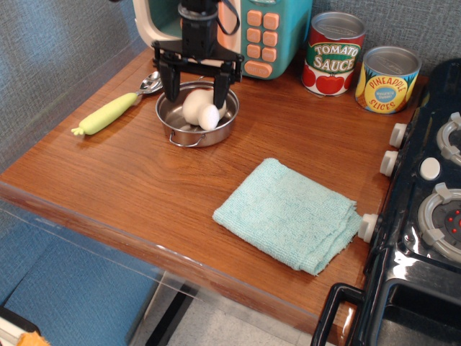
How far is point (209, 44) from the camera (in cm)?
46.8
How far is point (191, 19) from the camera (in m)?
0.434
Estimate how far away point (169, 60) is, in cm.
48.5
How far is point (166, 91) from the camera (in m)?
0.506
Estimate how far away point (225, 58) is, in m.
0.469
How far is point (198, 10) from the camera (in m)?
0.435
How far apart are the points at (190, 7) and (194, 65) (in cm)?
6.9
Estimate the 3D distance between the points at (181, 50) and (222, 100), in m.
0.071
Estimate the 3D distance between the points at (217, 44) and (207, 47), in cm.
3.3
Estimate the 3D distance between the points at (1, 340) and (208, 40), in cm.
33.1
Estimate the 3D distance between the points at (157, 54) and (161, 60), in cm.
1.0
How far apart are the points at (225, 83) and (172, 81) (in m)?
0.062
